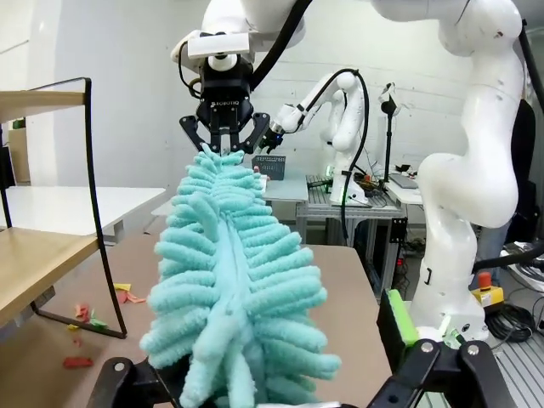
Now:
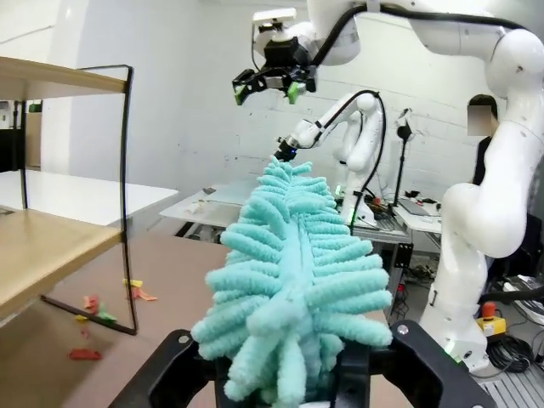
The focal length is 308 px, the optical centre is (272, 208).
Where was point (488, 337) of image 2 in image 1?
[485, 308]
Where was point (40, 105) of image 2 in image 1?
[23, 121]
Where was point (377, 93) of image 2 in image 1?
[357, 71]
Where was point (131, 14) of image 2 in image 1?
[103, 19]
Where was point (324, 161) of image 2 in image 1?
[311, 144]
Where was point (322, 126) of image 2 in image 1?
[304, 109]
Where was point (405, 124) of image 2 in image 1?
[389, 99]
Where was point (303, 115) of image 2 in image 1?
[287, 99]
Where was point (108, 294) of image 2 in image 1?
[98, 300]
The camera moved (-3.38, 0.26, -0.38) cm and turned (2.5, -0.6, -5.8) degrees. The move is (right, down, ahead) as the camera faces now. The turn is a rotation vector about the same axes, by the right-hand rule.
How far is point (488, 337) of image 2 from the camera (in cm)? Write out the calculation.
Match in image 1: (485, 308)
Lens distortion: too large to triangulate
Depth ~ 57.8 cm
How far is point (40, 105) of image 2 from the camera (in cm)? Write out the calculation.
Match in image 1: (23, 121)
Lens distortion: too large to triangulate
Depth ~ 155.3 cm
